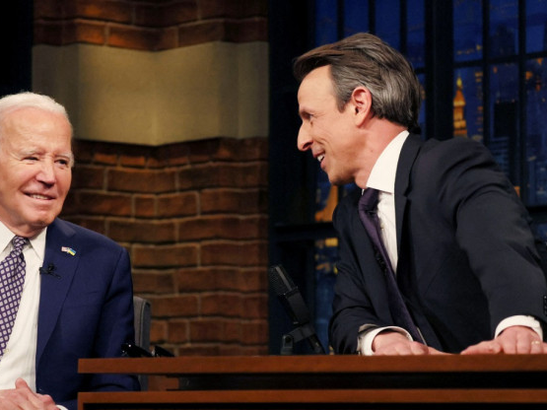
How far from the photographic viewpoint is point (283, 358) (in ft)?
10.8

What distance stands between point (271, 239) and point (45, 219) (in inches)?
161

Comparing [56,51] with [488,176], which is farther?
[56,51]

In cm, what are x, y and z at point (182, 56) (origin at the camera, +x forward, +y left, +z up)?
(987, 38, 62)

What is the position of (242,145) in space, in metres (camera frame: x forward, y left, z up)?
(9.65, 0.12, 0.24)

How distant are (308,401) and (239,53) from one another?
648 centimetres

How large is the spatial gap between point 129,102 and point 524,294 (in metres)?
6.08

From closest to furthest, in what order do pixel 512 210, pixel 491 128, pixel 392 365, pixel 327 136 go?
pixel 392 365 → pixel 512 210 → pixel 327 136 → pixel 491 128

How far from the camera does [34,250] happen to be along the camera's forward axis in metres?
5.62

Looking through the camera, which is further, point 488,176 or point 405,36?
point 405,36

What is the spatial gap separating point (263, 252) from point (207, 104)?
66 centimetres

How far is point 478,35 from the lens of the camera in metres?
8.87

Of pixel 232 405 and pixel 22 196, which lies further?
pixel 22 196

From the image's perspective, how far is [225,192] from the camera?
9.60 meters

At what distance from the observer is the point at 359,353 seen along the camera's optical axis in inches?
192

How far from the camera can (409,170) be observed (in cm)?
502

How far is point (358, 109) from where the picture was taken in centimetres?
526

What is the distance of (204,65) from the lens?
31.9 ft

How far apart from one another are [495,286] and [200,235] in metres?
5.67

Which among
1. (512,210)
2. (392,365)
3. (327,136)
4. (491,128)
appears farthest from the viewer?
(491,128)

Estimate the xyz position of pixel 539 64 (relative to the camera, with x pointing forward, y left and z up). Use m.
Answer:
(8.53, -0.96, 0.51)

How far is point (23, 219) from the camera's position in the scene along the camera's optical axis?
18.2 ft

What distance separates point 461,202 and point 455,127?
4.20m
